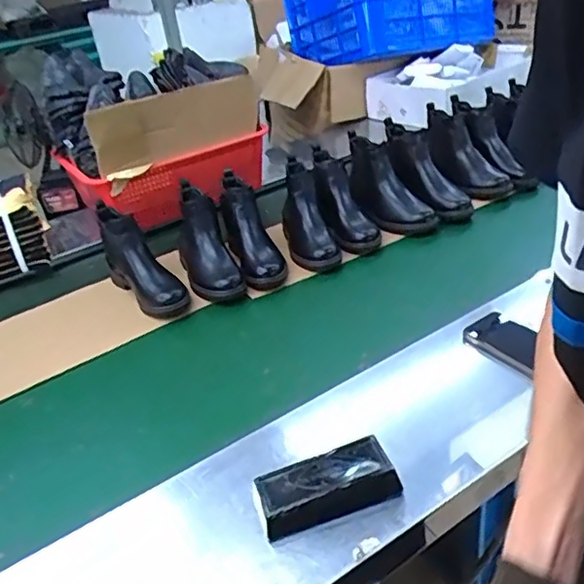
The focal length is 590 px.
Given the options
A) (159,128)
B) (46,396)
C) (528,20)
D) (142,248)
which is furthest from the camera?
(528,20)

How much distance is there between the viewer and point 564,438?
0.426m

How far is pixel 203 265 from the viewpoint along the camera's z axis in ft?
3.644

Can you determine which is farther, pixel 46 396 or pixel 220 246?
pixel 220 246

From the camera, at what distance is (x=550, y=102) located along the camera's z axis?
1.050ft

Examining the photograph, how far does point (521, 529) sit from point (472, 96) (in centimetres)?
154.2

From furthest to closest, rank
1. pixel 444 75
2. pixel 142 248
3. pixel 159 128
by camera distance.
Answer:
pixel 444 75, pixel 159 128, pixel 142 248

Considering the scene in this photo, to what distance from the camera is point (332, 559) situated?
2.003 ft

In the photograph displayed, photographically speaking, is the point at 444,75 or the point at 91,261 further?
the point at 444,75

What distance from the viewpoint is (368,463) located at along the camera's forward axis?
647mm

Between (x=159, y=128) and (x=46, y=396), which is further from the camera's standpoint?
(x=159, y=128)

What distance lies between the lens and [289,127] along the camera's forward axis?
1862 mm

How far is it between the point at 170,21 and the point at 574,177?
1.376 m

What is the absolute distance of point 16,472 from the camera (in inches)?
30.67

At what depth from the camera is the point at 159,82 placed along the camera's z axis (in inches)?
51.50

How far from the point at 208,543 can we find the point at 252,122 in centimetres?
92.1

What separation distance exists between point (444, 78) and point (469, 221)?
2.115 feet

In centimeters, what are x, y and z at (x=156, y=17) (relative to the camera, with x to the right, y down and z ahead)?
(-42.0, -85.0, 182.9)

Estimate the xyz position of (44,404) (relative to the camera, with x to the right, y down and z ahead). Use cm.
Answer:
(-36.8, 16.7, 87.9)

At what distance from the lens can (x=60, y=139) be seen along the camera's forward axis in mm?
1267

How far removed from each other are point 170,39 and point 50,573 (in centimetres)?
123.3

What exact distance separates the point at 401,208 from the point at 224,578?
0.832 metres

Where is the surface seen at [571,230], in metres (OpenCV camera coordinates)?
(0.148, -0.033, 0.314)
